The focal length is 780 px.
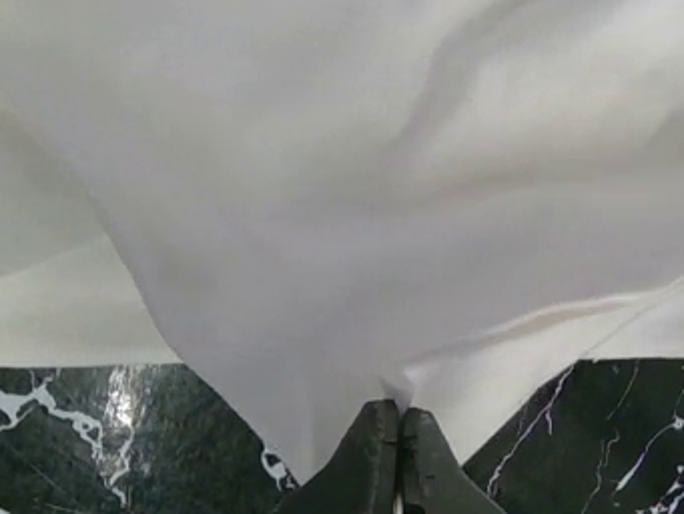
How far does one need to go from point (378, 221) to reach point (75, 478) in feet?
0.36

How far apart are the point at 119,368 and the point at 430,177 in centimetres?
9.6

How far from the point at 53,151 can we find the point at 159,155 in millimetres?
21

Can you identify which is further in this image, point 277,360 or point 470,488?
point 277,360

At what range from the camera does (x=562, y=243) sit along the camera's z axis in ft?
0.64

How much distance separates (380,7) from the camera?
0.20 m

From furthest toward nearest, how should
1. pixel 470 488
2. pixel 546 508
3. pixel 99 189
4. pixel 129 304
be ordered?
1. pixel 546 508
2. pixel 129 304
3. pixel 99 189
4. pixel 470 488

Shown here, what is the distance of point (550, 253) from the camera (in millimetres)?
193

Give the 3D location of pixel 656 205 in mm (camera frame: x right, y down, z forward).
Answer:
(88, -14, 212)

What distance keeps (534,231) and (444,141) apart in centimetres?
3.2

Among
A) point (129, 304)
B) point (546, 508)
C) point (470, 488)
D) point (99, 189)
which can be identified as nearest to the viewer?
point (470, 488)

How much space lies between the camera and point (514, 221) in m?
0.20

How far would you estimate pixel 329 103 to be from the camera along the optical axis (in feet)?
0.64

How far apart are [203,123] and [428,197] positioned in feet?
0.19

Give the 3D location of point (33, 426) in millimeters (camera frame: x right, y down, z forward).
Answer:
(-79, 44, 206)

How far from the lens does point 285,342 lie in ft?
0.58

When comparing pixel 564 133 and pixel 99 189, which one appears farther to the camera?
pixel 564 133

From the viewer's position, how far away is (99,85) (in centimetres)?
17.4

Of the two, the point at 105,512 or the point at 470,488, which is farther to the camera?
the point at 105,512

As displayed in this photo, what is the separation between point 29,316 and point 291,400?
0.07 m

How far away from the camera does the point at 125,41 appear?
177 millimetres

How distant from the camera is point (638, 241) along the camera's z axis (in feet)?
0.66

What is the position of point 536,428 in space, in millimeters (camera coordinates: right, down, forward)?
(73, 64, 283)
